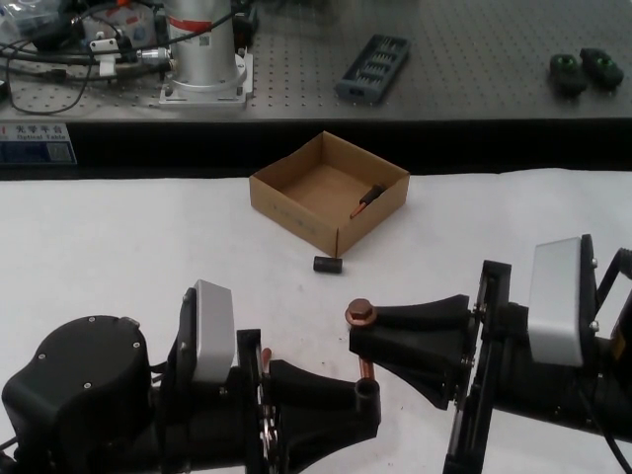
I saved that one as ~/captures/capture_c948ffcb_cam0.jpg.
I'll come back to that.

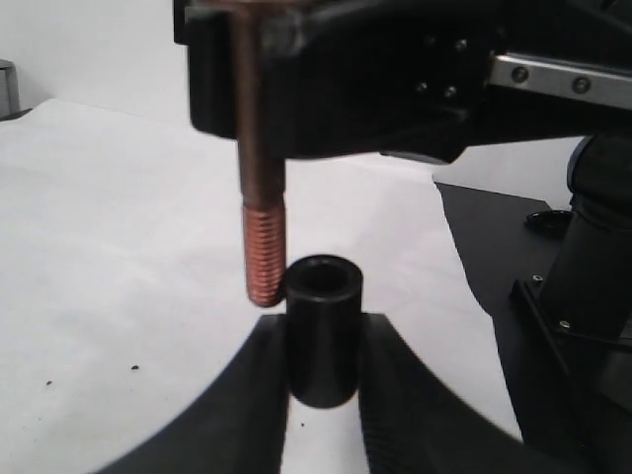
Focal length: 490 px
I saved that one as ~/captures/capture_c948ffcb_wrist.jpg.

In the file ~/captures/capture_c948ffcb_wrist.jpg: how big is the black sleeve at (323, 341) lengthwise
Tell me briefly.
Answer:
I'd guess 3.5cm.
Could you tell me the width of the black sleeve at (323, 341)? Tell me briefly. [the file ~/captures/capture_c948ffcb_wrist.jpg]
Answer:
Maybe 1.7cm.
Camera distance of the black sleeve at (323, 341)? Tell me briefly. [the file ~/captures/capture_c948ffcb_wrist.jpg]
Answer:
10.6cm from the camera.
